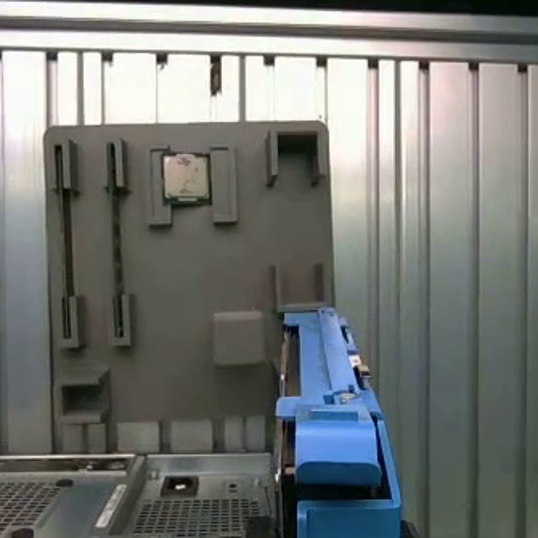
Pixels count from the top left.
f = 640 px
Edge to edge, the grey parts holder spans 19.9 cm.
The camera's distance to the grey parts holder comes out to 46.1 cm.
